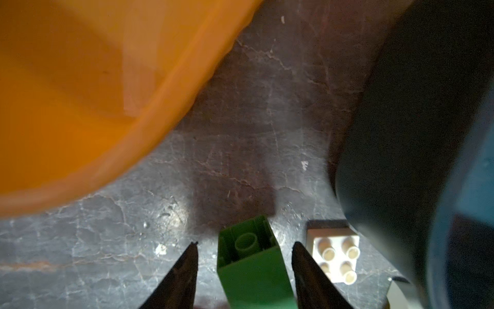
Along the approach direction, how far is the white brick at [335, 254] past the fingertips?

~0.009 meters

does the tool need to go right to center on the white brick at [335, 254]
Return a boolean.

true

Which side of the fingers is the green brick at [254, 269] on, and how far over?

right: 0.005 meters

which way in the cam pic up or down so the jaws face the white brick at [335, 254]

down

